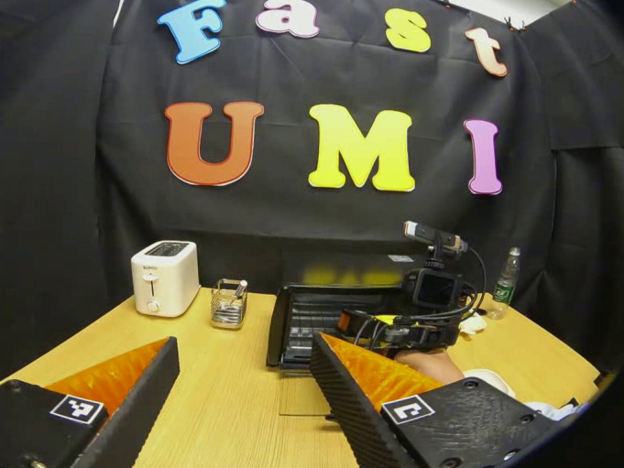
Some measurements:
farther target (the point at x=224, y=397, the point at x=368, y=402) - The point at x=224, y=397.
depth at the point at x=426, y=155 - 89.2 centimeters.
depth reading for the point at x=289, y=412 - 36.6 centimeters.
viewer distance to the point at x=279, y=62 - 81.3 centimeters.
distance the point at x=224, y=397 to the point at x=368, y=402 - 39.7 centimeters.
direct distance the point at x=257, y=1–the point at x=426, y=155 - 88.8 centimeters.
